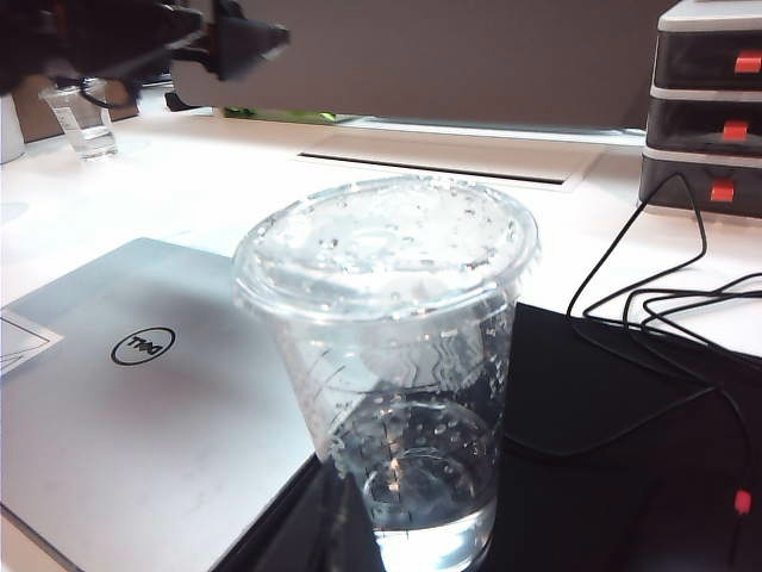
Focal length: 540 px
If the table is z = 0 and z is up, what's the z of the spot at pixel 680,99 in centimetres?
Approx. 9.7 cm
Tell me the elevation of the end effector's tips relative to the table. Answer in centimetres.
Approx. 14.4 cm
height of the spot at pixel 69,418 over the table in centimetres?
Approx. 2.1 cm
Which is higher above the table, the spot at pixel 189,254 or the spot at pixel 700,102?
The spot at pixel 700,102
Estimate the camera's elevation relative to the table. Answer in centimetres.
Approx. 22.4 cm
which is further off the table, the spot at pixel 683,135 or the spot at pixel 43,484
The spot at pixel 683,135
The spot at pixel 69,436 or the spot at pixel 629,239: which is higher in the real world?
The spot at pixel 69,436
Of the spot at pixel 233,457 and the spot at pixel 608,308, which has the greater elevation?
The spot at pixel 233,457
